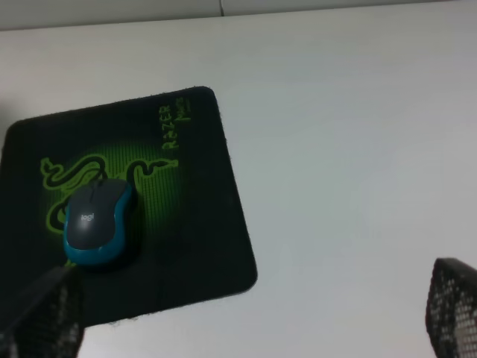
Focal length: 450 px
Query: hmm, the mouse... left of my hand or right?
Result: left
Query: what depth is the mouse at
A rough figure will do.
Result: approximately 404 millimeters
